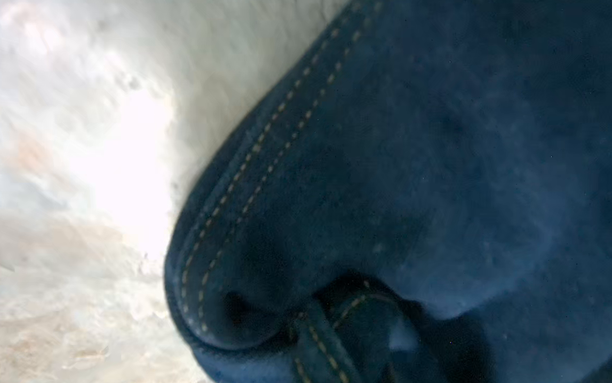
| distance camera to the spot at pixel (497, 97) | 3in |
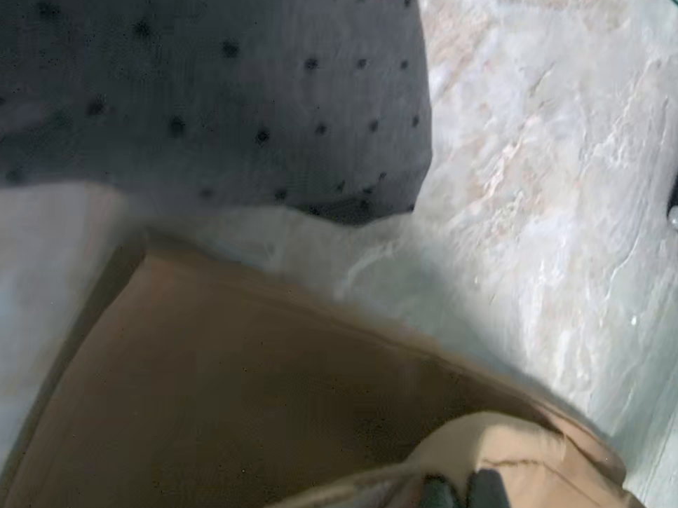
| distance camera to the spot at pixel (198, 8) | 5in |
